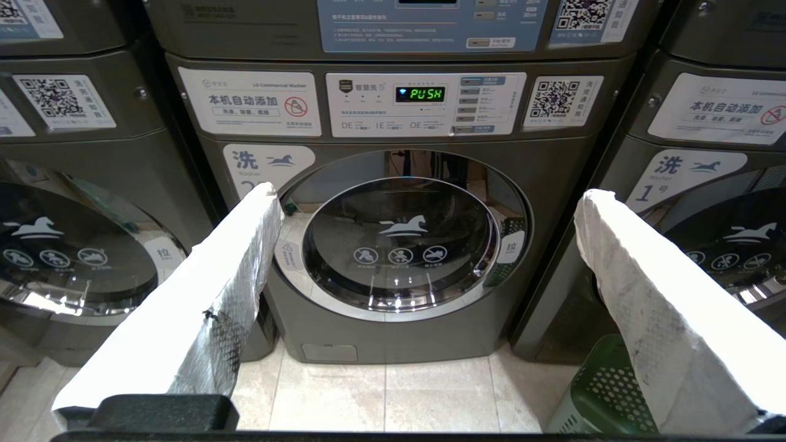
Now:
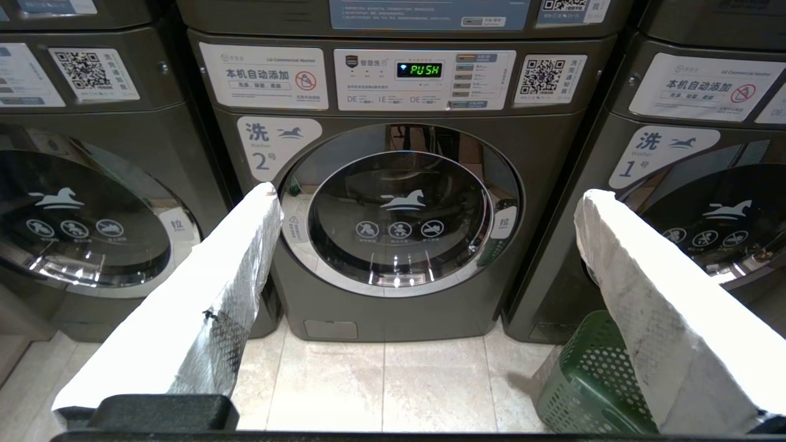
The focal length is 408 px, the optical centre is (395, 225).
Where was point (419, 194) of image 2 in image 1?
[420, 220]
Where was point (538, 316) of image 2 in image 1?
[546, 336]
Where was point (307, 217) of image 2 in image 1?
[301, 243]
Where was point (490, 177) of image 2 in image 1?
[497, 202]
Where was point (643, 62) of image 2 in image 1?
[665, 82]
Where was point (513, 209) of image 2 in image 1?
[521, 233]
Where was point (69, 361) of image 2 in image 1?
[56, 387]
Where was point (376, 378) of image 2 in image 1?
[377, 403]
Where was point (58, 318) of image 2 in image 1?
[43, 344]
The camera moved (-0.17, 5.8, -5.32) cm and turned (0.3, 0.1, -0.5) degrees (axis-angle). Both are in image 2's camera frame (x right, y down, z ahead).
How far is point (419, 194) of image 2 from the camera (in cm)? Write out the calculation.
Same point in image 1: (420, 220)
Lens distortion: small
Without the rotation = (420, 220) rotated by (-0.3, -0.1, 0.5) degrees = (419, 222)
Disparity in y = 222 - 194 = 28 px
Pixels from centre = 222 - 225 = -3 px
Depth = (focal length · move down - pixels from centre · move ahead) / disparity = (408 · 5.8 - (-3) · (-5.32)) / 28 = (2366.4 - 15.96) / 28 = 2350.44 / 28 = 83.9 cm
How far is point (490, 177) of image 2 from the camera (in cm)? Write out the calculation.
Same point in image 1: (497, 202)
Lens distortion: small
Without the rotation = (497, 202) rotated by (-0.3, -0.1, 0.5) degrees = (496, 205)
Disparity in y = 205 - 177 = 28 px
Pixels from centre = 205 - 225 = -20 px
Depth = (focal length · move down - pixels from centre · move ahead) / disparity = (408 · 5.8 - (-20) · (-5.32)) / 28 = (2366.4 - 106.4) / 28 = 2260 / 28 = 80.7 cm
